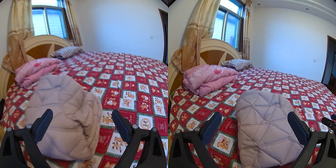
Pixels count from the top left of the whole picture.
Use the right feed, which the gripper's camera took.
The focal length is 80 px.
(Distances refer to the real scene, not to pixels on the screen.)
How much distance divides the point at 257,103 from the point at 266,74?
94.9 centimetres

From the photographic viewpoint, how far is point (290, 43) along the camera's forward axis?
1.861m

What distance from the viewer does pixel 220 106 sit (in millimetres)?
440

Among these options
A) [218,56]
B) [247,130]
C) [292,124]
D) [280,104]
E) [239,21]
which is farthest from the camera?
[239,21]

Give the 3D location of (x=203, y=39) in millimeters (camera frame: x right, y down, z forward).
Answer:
(-648, -607, 795)

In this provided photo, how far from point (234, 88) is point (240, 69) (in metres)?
0.724

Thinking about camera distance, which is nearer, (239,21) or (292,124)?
(292,124)

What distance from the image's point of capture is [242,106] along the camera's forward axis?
1.071ft

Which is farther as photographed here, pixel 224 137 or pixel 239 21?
pixel 239 21

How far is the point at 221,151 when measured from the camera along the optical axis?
19.7cm

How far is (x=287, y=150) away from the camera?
5.89 inches

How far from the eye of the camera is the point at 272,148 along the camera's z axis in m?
0.163

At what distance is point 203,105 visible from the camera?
0.426 metres

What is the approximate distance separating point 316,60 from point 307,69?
1.462 ft

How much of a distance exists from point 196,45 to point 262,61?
1880mm

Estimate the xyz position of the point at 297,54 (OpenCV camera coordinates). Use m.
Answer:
(1.278, -0.873, 1.909)

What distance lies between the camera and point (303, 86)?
883 millimetres
